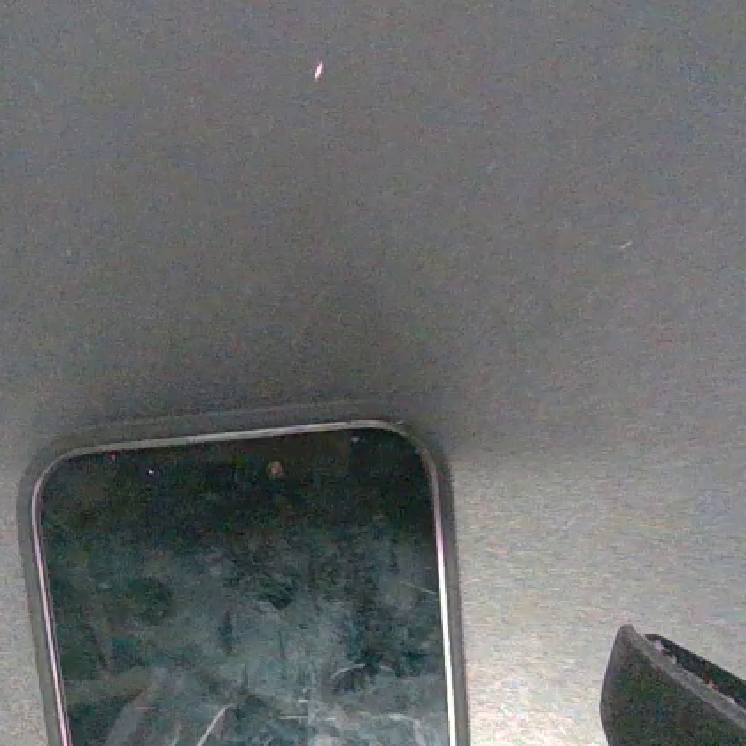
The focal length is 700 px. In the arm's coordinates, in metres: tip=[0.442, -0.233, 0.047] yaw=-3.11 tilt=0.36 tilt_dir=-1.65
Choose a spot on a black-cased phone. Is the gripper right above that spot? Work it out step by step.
Black-cased phone: pixel (245, 621)
Going straight down, the gripper lands at: (280, 592)
Error right in the picture ≈ -0.006 m
Error up in the picture ≈ -0.006 m
Picture right, in the arm's axes = (cos(yaw), sin(yaw)) = (cos(-3.11), sin(-3.11)) = (-1.000, -0.032)
Picture up, in the arm's axes = (-sin(yaw), cos(yaw)) = (0.032, -1.000)
Move = error right * picture right + error up * picture up = -0.006 * (-1.000, -0.032) + (-0.006) * (0.032, -1.000) = (0.006, 0.006) m
Goal = tip + move = (0.442, -0.233) + (0.006, 0.006) = (0.448, -0.227) m
Length of the move = sqrt(0.006^2 + 0.006^2) = 0.008 m
Lined up (within 0.02 m)? 0.008 < 0.02, so yes
